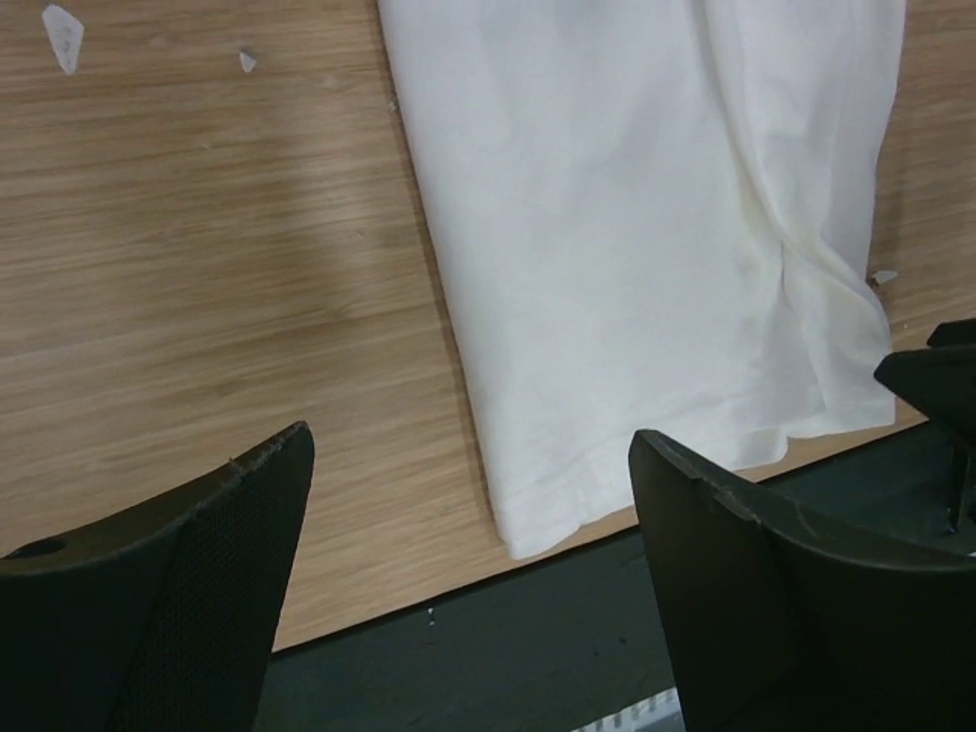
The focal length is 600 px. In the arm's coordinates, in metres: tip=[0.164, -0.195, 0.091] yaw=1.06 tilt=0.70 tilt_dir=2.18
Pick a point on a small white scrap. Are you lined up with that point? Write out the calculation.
Small white scrap: pixel (66, 31)
Spot straight below the gripper: (402, 364)
Gap right in the picture ≈ -0.091 m
Gap up in the picture ≈ 0.104 m
Picture right, in the arm's axes = (cos(yaw), sin(yaw)) = (cos(1.06), sin(1.06)) = (0.489, 0.872)
Picture up, in the arm's axes = (-sin(yaw), cos(yaw)) = (-0.872, 0.489)
Move = gap right × picture right + gap up × picture up = -0.091 × (0.489, 0.872) + 0.104 × (-0.872, 0.489) = (-0.135, -0.028) m
Goal = tip + move = (0.164, -0.195) + (-0.135, -0.028) = (0.029, -0.223) m
Distance to move = √((-0.135)² + (-0.028)²) = 0.138 m
Lined up (within 0.02 m)? 0.138 ≥ 0.02, so no
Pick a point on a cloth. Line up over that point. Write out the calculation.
Cloth: pixel (645, 174)
Spot straight below the gripper: (402, 364)
Gap right in the picture ≈ 0.099 m
Gap up in the picture ≈ 0.070 m
Picture right, in the arm's axes = (cos(yaw), sin(yaw)) = (cos(1.06), sin(1.06)) = (0.489, 0.872)
Picture up, in the arm's axes = (-sin(yaw), cos(yaw)) = (-0.872, 0.489)
Move = gap right × picture right + gap up × picture up = 0.099 × (0.489, 0.872) + 0.070 × (-0.872, 0.489) = (-0.013, 0.121) m
Goal = tip + move = (0.164, -0.195) + (-0.013, 0.121) = (0.151, -0.074) m
Distance to move = √((-0.013)² + 0.121²) = 0.122 m
Lined up before moving (within 0.02 m)? 0.122 ≥ 0.02, so no
